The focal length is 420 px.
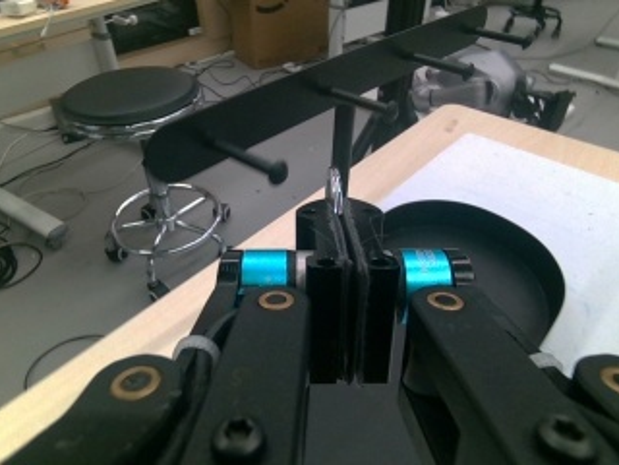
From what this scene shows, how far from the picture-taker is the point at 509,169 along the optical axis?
18.98 inches

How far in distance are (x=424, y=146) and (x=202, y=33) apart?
2.330 m

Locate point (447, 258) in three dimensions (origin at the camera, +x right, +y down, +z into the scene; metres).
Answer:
(0.030, 0.006, 0.091)

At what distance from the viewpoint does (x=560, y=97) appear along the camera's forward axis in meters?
1.560

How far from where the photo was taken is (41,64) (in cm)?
138.8

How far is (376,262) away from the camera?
8.6cm

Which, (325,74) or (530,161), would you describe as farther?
(530,161)

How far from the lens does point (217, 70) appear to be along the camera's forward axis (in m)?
2.420

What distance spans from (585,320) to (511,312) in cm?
5.5

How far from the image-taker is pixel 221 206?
1.423m

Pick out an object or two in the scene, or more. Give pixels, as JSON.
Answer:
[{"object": "small metal ring", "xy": [335, 185]}]

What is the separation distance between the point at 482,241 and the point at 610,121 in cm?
221.7

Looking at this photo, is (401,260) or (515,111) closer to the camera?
(401,260)

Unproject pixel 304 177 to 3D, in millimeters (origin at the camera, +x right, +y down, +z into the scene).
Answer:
(-20, -217, 1654)

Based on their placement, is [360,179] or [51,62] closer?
[360,179]

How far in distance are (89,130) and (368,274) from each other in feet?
3.077

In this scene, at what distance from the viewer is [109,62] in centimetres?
153.3

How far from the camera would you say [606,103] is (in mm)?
2224
